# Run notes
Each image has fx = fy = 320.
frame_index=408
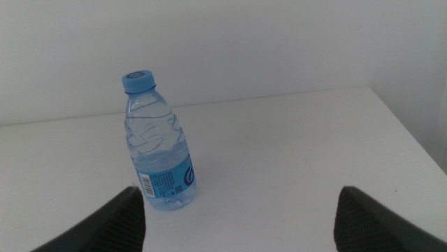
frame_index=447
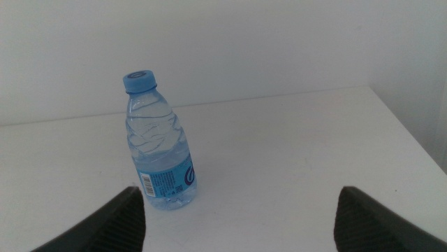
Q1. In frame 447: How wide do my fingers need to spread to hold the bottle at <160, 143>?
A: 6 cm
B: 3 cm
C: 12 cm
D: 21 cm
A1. A

